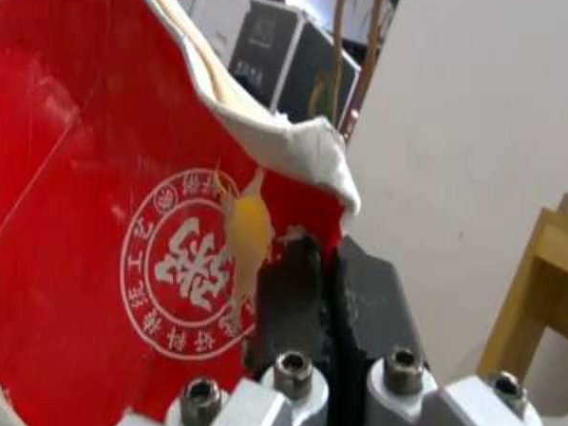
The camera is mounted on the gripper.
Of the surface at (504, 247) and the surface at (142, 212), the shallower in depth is the surface at (142, 212).
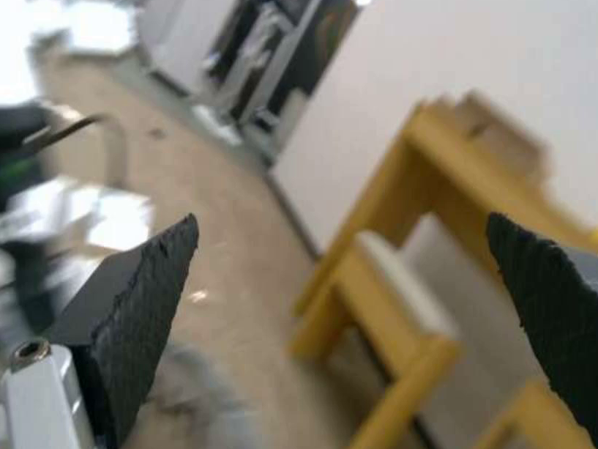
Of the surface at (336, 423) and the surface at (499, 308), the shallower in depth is the surface at (336, 423).
